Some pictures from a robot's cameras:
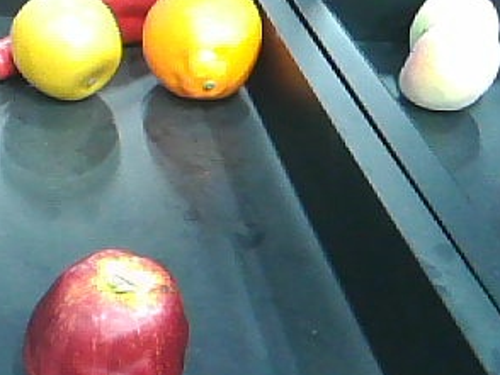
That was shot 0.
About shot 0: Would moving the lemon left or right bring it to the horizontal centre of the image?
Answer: right
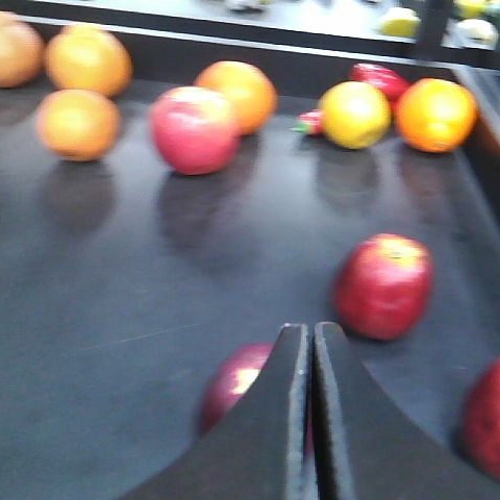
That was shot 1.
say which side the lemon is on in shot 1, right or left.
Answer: right
